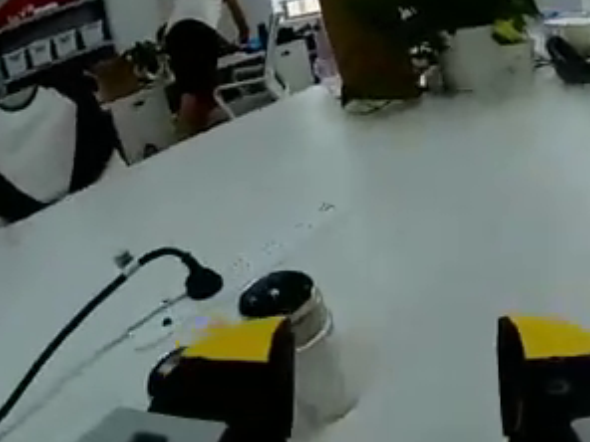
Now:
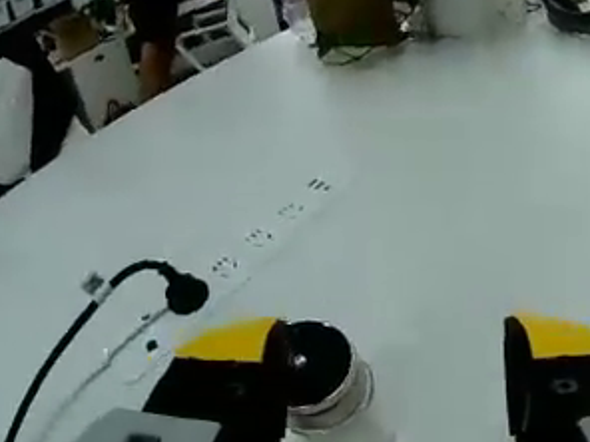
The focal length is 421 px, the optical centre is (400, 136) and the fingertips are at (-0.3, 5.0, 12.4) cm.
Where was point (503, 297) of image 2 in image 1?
[496, 303]
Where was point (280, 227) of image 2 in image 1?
[293, 240]
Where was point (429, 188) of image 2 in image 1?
[427, 212]
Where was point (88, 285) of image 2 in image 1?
[120, 259]
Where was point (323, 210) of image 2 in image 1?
[333, 227]
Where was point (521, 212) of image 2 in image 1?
[508, 231]
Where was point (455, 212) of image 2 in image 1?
[448, 230]
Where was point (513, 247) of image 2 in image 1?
[498, 259]
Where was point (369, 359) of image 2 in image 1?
[355, 337]
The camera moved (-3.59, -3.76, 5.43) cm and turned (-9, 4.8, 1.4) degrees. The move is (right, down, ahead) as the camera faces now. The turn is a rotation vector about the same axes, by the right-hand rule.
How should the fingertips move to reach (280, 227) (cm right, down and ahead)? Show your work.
Same point in image 1: (293, 240)
Lens distortion: small
With the camera's turn undone = (293, 240) rotated by (9, -4.8, -1.4) degrees = (260, 177)
Disparity in y = 177 - 227 = -50 px
Pixels from centre = 177 - 136 = 41 px
Depth = (focal length × move down - pixels from centre × move ahead) / disparity = (421 × (-3.76) - 41 × 5.43) / (-50) = (-1582.96 - 222.63) / (-50) = -1805.59 / (-50) = 36.1 cm
Right of the camera ≈ -10.8 cm
Down from the camera ≈ 8.2 cm
Offset = (right, down, depth) - fingertips = (-10.8, 8.2, 36.1) - (-0.3, 5.0, 12.4) = (-10.5, 3.2, 23.7) cm
Between the fingers? no
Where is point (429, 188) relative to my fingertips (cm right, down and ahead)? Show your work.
Same point in image 1: (427, 212)
Lens distortion: small
With the camera's turn undone = (427, 212) rotated by (9, -4.8, -1.4) degrees = (392, 145)
Disparity in y = 145 - 188 = -43 px
Pixels from centre = 145 - 136 = 9 px
Depth = (focal length × move down - pixels from centre × move ahead) / disparity = (421 × (-3.76) - 9 × 5.43) / (-43) = (-1582.96 - 48.87) / (-43) = -1631.83 / (-43) = 37.9 cm
Right of the camera = (x - centre x) × depth / focal length = (429 - 400) × 37.9 / 421 = 2.6 cm
Down from the camera = (y - centre y) × depth / focal length = (188 - 136) × 37.9 / 421 = 4.7 cm
Offset = (right, down, depth) - fingertips = (2.6, 4.7, 37.9) - (-0.3, 5.0, 12.4) = (2.9, -0.3, 25.5) cm
Between the fingers? no
